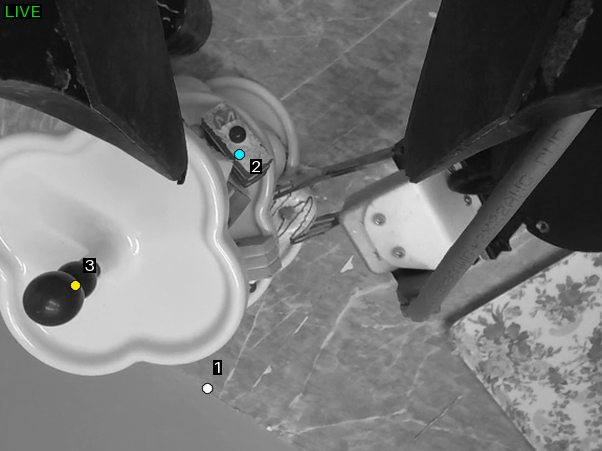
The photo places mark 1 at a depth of 604 millimetres.
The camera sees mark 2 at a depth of 327 millimetres.
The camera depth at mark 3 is 219 millimetres.
